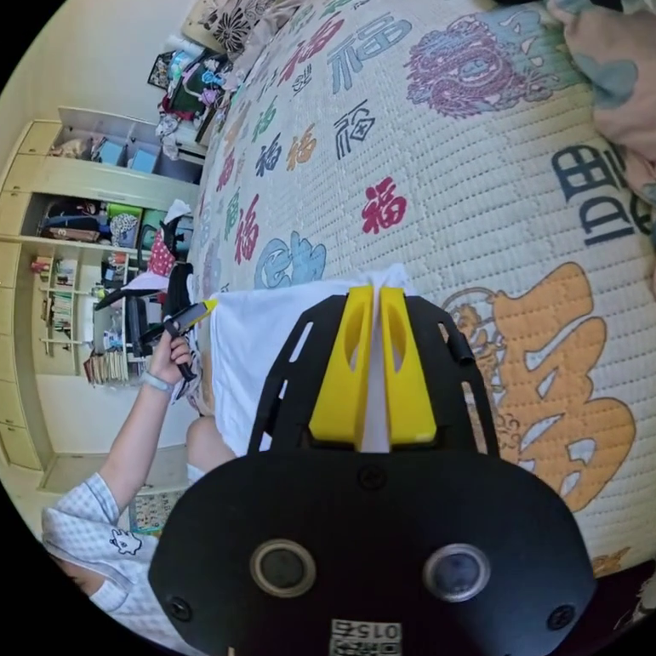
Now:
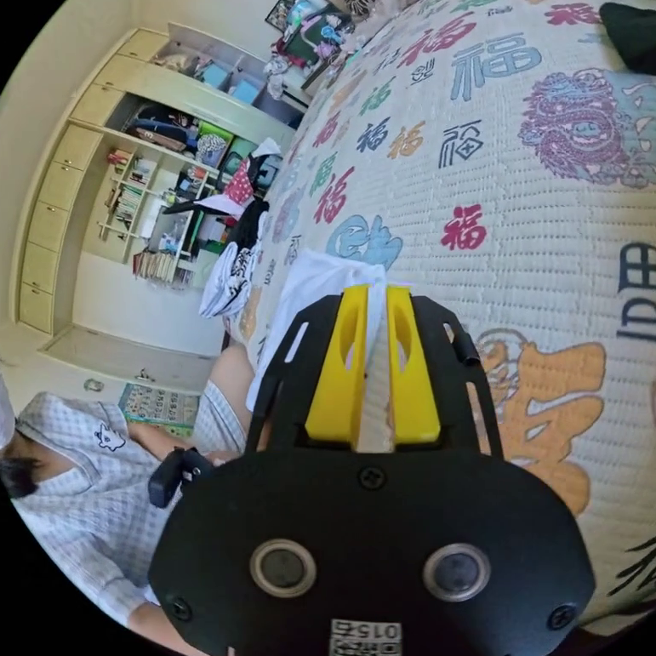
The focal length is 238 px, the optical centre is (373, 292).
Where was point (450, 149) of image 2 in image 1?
[344, 137]
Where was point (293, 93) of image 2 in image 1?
[188, 148]
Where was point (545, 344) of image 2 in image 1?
[515, 287]
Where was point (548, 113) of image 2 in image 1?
[431, 68]
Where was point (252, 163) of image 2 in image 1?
[166, 231]
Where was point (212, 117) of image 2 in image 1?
[118, 197]
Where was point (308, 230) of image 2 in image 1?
[233, 274]
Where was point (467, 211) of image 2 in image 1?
[379, 188]
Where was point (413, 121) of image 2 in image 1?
[303, 127]
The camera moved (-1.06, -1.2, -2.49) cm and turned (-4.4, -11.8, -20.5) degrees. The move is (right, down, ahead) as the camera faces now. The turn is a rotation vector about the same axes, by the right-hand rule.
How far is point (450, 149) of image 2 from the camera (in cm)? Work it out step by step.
Same point in image 1: (344, 137)
Lens distortion: too large to triangulate
Estimated depth ≈ 21.6 cm
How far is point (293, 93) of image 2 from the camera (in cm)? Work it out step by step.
Same point in image 1: (188, 148)
Lens distortion: too large to triangulate
Estimated depth ≈ 146.3 cm
